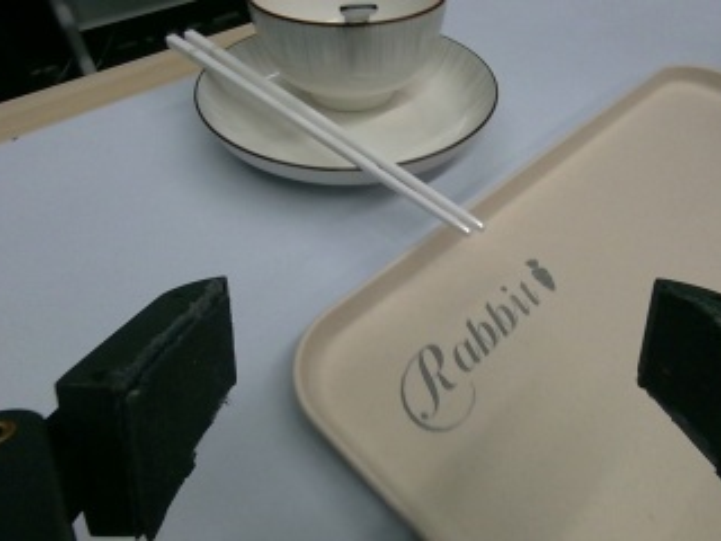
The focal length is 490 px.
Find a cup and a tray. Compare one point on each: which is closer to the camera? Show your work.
Cup: at (350, 50), depth ≈ 25.7 cm
Tray: at (472, 397), depth ≈ 19.2 cm
Depths: 19.2 < 25.7
Closer to the camera: tray
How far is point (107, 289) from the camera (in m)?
0.228
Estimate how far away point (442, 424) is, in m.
0.185
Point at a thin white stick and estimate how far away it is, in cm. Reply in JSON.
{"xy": [269, 95], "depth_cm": 27.6}
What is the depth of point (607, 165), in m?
0.294
